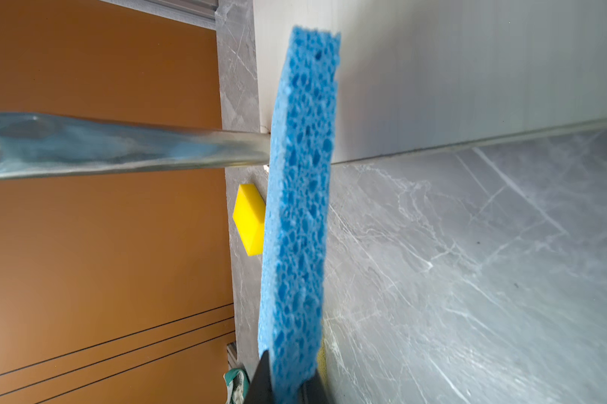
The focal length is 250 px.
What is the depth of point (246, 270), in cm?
48.3
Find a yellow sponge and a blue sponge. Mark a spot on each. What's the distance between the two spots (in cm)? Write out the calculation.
Yellow sponge: pixel (248, 216), depth ≈ 38.4 cm
Blue sponge: pixel (305, 105), depth ≈ 7.1 cm
Gap in the image plane ≈ 6.9 cm
Depth gap = 38.4 - 7.1 = 31.3 cm
Total distance = √(gap in the image plane² + depth gap²) = √(6.9² + 31.3²) = 32.1 cm
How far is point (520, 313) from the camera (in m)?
0.138
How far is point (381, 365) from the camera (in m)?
0.225
